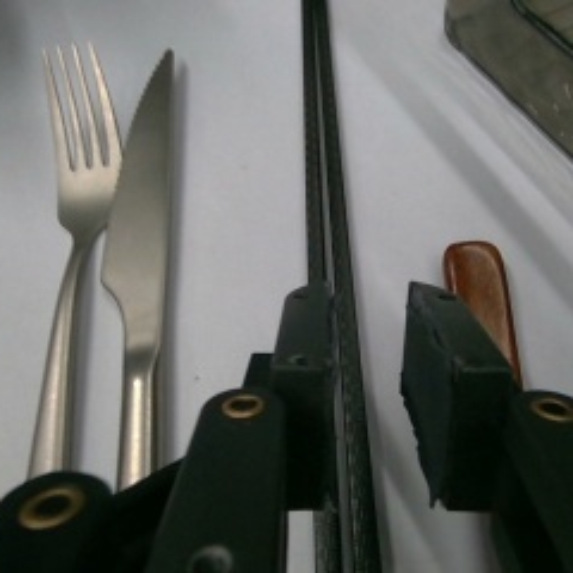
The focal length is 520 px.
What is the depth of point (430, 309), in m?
0.09
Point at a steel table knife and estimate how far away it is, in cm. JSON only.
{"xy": [137, 249], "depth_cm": 16.1}
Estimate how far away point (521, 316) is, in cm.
13.9
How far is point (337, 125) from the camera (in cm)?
17.7
